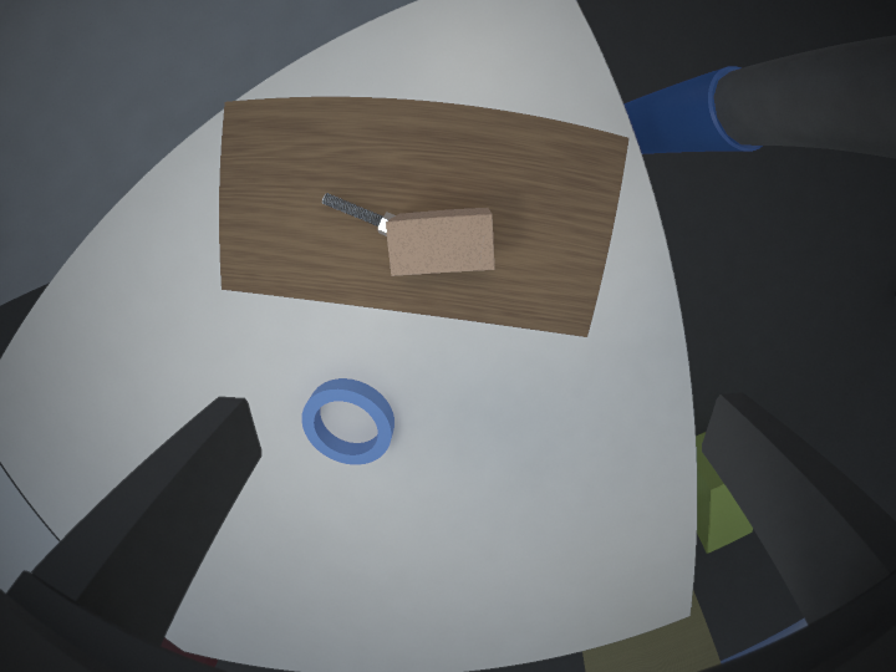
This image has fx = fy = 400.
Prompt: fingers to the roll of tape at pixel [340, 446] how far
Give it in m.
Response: My estimate: 0.42 m.

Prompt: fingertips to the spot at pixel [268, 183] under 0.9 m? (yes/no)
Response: yes

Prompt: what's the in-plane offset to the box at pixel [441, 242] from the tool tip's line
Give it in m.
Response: 0.02 m to the left and 0.00 m up in the end effector's frame.

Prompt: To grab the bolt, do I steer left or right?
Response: Easy: left.

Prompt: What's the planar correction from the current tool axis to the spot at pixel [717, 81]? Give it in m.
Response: Move 0.24 m to the right and 0.17 m up to align with the spot at pixel [717, 81].

